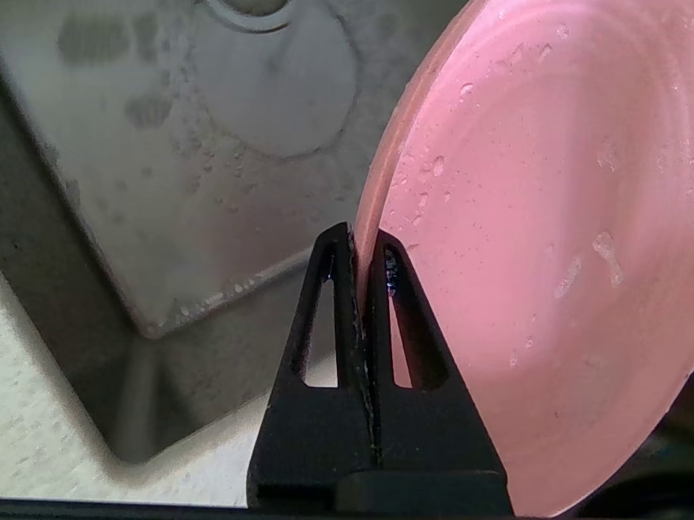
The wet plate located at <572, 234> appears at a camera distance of 8 inches.
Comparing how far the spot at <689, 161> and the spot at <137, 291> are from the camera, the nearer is the spot at <689, 161>.
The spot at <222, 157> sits 17 inches from the camera.
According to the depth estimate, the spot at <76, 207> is 16 inches from the camera.
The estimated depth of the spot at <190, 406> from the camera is 10 inches.
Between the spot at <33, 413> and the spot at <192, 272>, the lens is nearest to the spot at <33, 413>.
